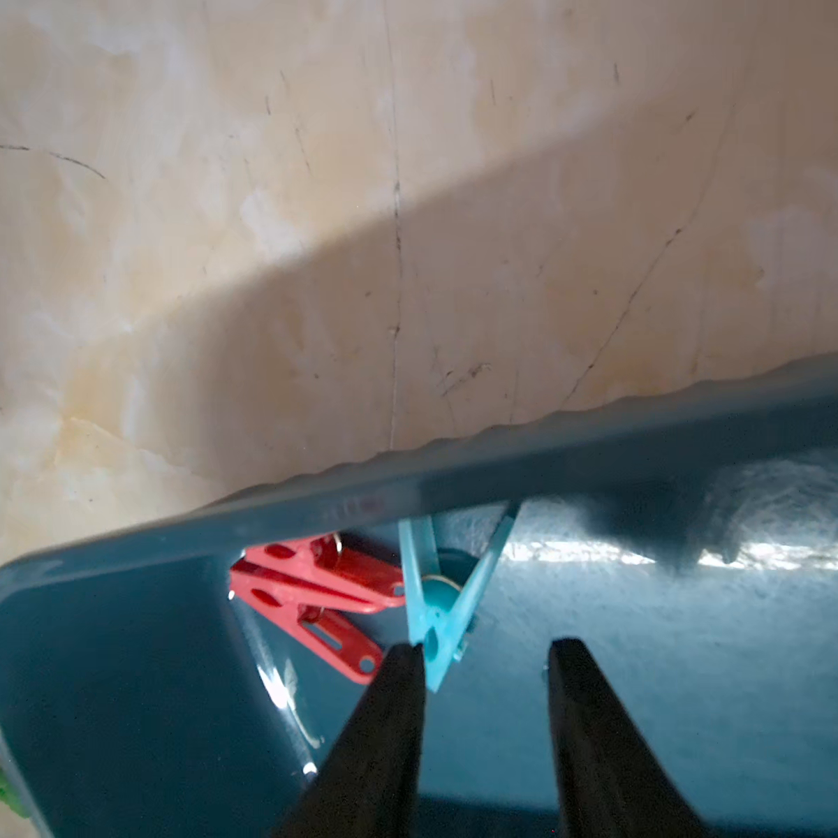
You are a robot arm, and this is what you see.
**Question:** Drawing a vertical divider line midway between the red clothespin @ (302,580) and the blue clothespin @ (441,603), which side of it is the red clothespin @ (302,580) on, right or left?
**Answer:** left

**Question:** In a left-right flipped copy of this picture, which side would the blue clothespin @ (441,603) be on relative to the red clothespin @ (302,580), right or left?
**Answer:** left

